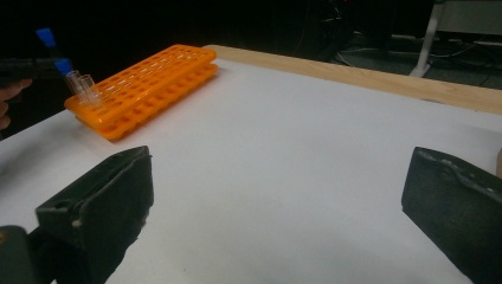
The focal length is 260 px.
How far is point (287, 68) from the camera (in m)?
0.521
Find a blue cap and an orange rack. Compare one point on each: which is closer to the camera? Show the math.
Blue cap: pixel (63, 65), depth ~ 34.1 cm
Orange rack: pixel (150, 85), depth ~ 40.7 cm
Compare the depths: 34.1 < 40.7
Closer to the camera: blue cap
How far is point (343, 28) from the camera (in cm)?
184.9
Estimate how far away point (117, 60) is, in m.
0.962
